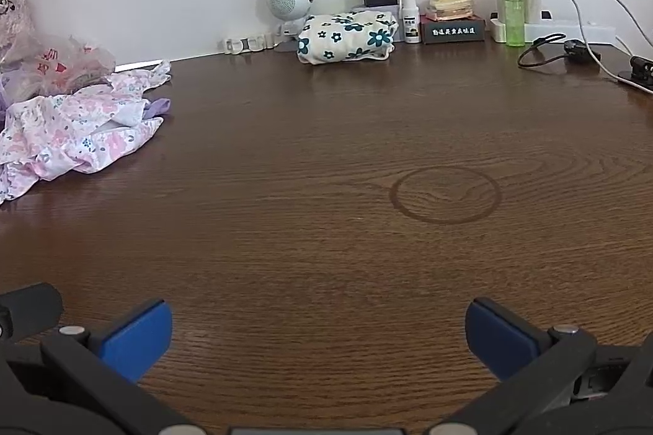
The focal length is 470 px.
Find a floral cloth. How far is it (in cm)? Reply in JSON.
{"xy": [332, 38], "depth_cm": 64.8}
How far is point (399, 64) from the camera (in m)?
0.629
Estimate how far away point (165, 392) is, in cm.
20.2
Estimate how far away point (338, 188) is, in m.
0.351
